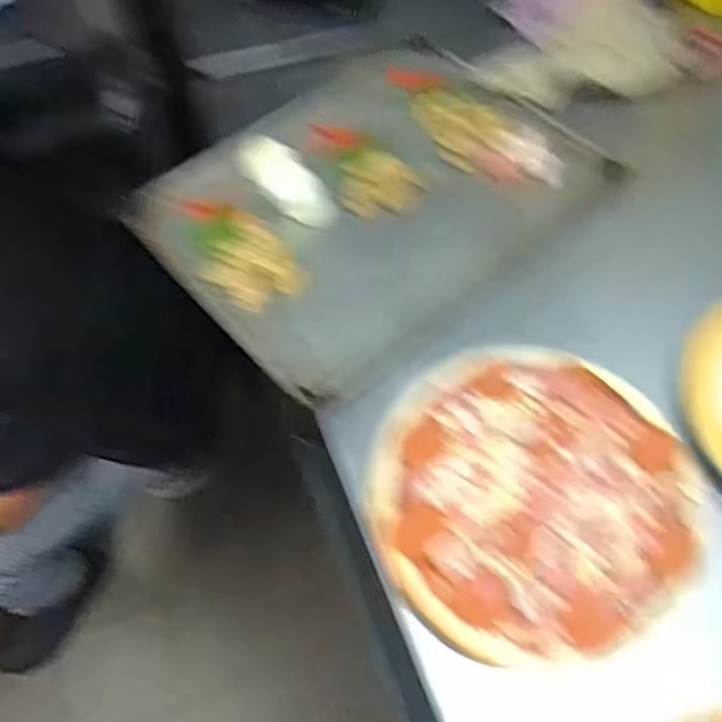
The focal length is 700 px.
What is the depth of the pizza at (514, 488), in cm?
55.8
